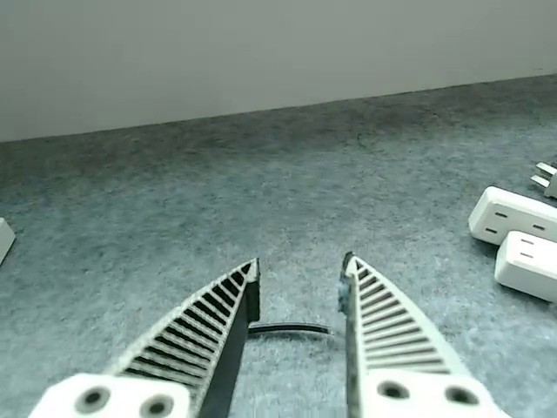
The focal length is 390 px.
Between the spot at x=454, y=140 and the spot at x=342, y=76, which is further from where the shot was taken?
spot at x=342, y=76
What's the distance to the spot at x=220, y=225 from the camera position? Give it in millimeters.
269
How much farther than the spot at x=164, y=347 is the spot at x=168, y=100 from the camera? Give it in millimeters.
326
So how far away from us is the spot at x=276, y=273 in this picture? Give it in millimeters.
234
